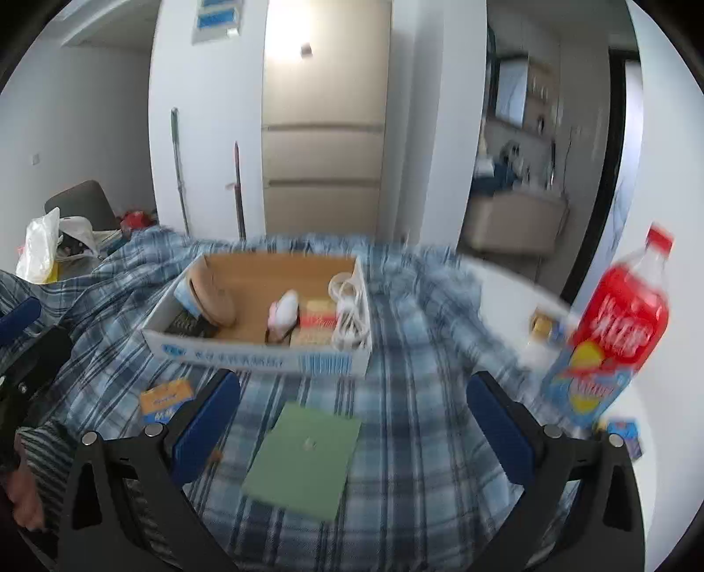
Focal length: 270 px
<question>i need the depth for the surface at <268, 275></question>
<answer>around 39 cm</answer>
<question>i need the depth for the surface at <577, 364></question>
<answer>around 19 cm</answer>
<question>i need the depth for the surface at <159, 306></question>
<answer>around 25 cm</answer>
